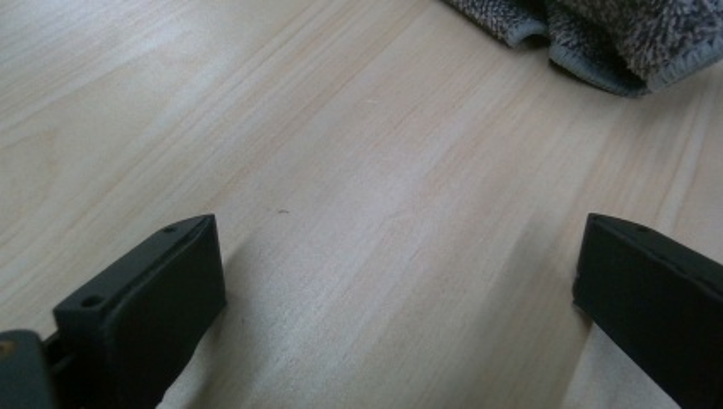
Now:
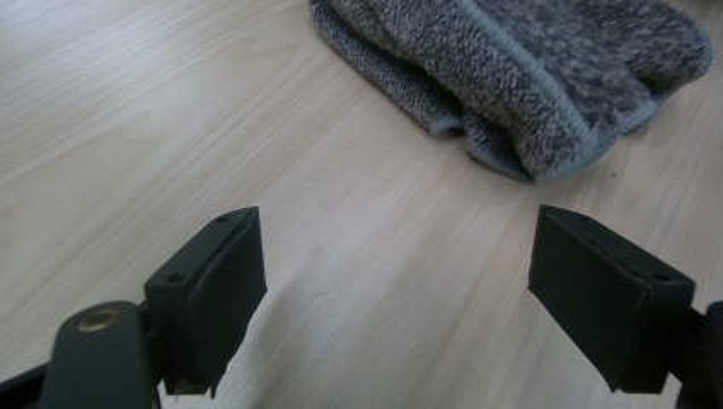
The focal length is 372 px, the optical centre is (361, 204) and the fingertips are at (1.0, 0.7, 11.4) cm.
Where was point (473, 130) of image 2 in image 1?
[562, 33]
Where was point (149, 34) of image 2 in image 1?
out of view
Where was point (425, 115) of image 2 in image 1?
[501, 21]
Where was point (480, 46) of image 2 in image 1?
out of view
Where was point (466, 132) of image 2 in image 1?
[552, 37]
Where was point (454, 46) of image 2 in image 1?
out of view
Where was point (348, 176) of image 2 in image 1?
[415, 91]
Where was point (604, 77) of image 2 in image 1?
out of view
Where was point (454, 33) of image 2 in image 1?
out of view
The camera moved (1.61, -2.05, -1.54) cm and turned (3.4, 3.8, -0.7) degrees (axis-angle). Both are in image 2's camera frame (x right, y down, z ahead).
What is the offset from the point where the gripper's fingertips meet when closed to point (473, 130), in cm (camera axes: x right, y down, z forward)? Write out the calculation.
Same point in image 1: (562, 33)
Lens distortion: small
Without the rotation = (562, 33) rotated by (-3.4, -3.8, 0.7) degrees = (529, 66)
Shift in y = 66 - 130 = -64 px
Pixels from centre = 66 - 204 = -138 px
Depth = (focal length * move down - pixels from centre * move ahead) / shift = (372 * (-2.05) - (-138) * (-1.54)) / (-64) = (-762.6 - 212.52) / (-64) = -975.12 / (-64) = 15.2 cm
Right of the camera = (x - centre x) * depth / focal length = (473 - 361) * 15.2 / 372 = 4.6 cm
Down from the camera = (y - centre y) * depth / focal length = (130 - 204) * 15.2 / 372 = -3.0 cm
From the fingertips = (right, down, depth) - fingertips = (4.6, -3.0, 15.2) - (1.0, 0.7, 11.4) = (3.6, -3.7, 3.8) cm
Between the fingers? no
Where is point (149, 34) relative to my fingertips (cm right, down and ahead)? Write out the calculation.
Same point in image 1: out of view, so can't triangulate
Estimated depth ≈ 18.4 cm
Right of the camera ≈ -10.7 cm
Down from the camera ≈ -8.5 cm
From the fingertips = (right, down, depth) - fingertips = (-10.7, -8.5, 18.4) - (1.0, 0.7, 11.4) = (-11.7, -9.2, 7.0) cm
Between the fingers? no
